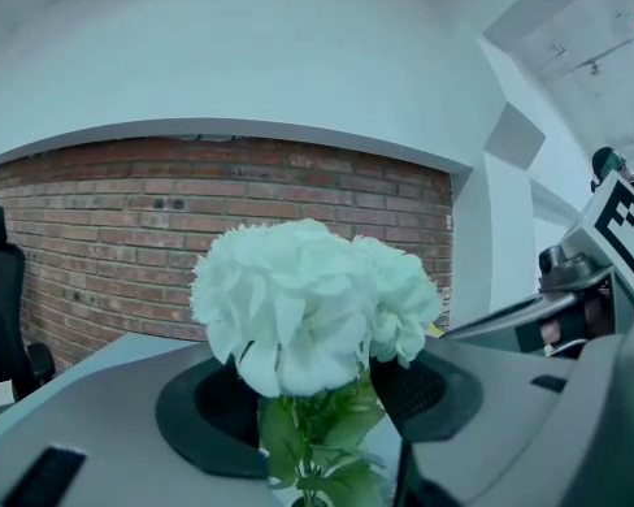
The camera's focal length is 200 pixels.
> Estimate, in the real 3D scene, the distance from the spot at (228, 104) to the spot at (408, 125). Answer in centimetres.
58.1
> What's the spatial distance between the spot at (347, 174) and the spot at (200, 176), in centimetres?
50.3
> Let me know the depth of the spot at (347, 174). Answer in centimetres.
65.8
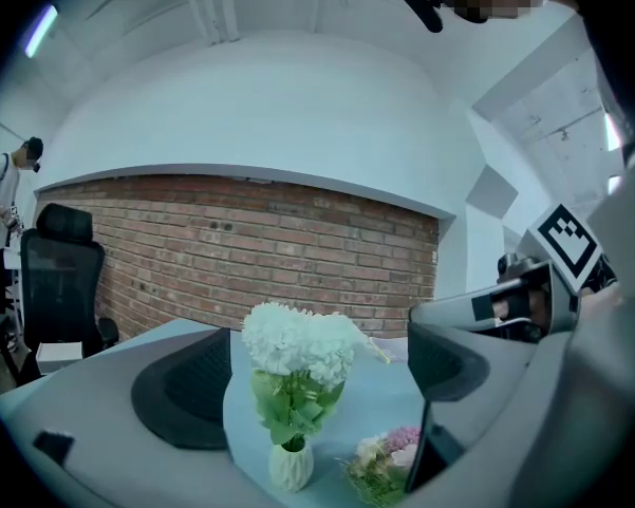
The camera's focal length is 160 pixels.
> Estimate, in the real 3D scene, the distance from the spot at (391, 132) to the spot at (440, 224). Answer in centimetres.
56.5
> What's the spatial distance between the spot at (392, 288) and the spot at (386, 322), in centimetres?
16.8
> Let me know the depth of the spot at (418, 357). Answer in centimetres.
8.8
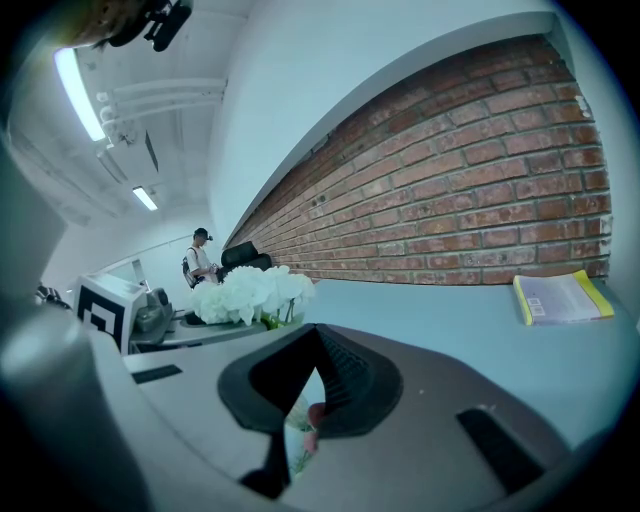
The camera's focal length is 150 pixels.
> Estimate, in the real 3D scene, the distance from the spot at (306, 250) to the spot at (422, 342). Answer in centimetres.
80.9
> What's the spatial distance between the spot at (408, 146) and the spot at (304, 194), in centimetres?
57.4
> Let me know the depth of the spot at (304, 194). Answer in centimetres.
82.3
